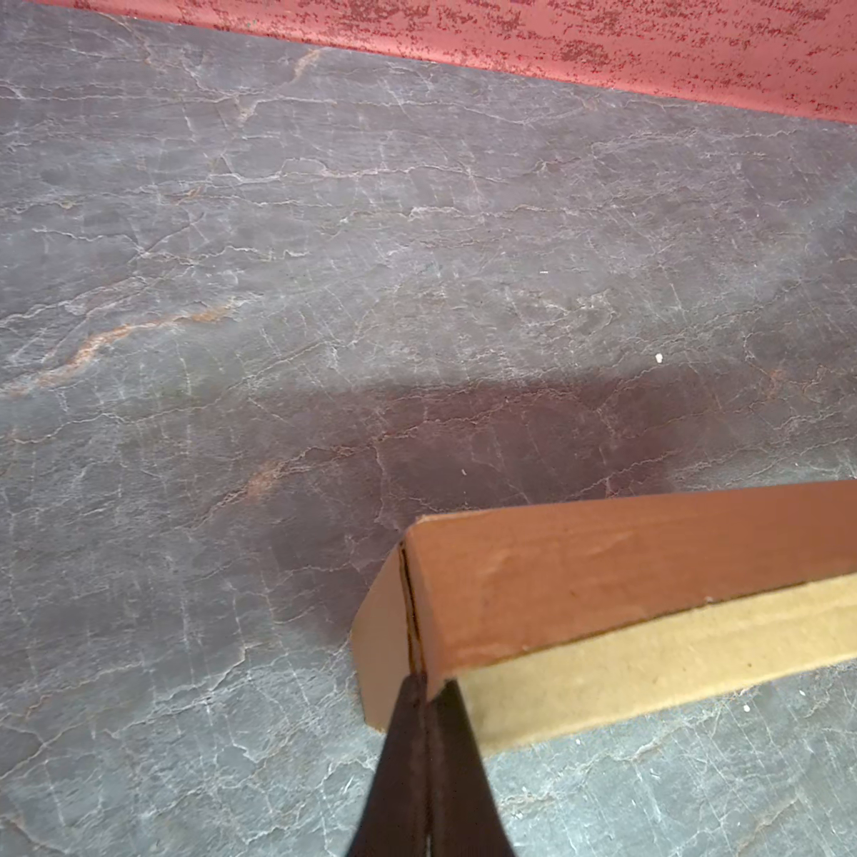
Query: In the direction the gripper is pointing, how far off is the box @ (598, 611)? Give it in mm.
Result: approx. 11 mm
Query: How far must the arm move sideways so the gripper is aligned with the box @ (598, 611)? Give it in mm.
Result: right by 36 mm
Query: Vertically, in the tool's frame, how far is it from the tool tip's line to the box @ (598, 611)? Give it in mm.
Result: up by 11 mm
